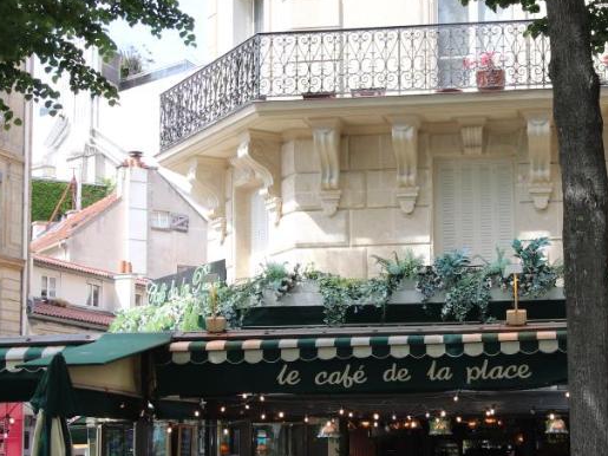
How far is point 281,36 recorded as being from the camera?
17.7 m

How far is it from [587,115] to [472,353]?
5328mm

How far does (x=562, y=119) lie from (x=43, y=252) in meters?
39.9

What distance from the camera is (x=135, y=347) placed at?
40.1 ft

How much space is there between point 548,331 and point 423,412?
5.81m

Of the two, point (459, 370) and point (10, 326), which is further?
point (10, 326)

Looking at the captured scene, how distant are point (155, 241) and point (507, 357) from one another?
3610 cm

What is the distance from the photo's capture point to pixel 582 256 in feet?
23.5

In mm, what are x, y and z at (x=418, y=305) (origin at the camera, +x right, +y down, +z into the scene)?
(1517, 1023, 16761)

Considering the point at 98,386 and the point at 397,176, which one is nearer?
the point at 98,386

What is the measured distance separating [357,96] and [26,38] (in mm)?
5994

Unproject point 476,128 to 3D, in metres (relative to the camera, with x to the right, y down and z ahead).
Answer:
(2.34, -1.35, 17.19)

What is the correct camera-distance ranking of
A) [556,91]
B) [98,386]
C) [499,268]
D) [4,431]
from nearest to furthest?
[556,91], [98,386], [499,268], [4,431]

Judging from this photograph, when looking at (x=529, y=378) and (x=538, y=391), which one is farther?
(x=538, y=391)

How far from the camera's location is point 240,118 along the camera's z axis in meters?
17.6

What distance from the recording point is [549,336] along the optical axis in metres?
11.9

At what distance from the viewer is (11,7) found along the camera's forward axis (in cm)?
1119

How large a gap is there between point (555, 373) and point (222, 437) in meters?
8.44

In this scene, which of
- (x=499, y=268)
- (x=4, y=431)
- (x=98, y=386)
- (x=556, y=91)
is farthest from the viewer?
(x=4, y=431)

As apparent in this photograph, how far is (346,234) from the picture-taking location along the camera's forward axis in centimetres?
1768

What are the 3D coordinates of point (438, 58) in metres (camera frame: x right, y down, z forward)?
(1.83, -2.29, 17.26)

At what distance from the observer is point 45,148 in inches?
2249

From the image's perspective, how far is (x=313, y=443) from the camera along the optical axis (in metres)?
18.8
